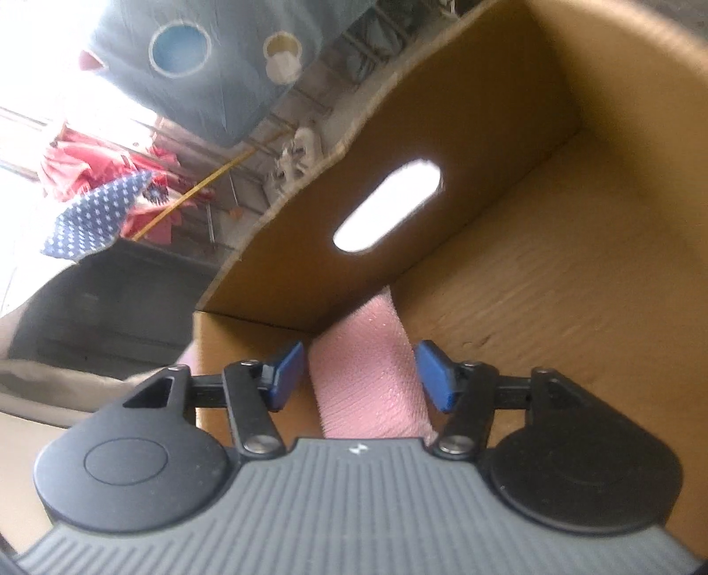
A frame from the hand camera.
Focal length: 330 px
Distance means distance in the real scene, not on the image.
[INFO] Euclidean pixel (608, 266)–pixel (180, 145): 146 cm
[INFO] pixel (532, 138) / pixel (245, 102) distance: 111 cm
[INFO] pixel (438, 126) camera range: 13 cm
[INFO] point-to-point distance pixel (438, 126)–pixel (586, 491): 14 cm
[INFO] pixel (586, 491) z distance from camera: 4 cm
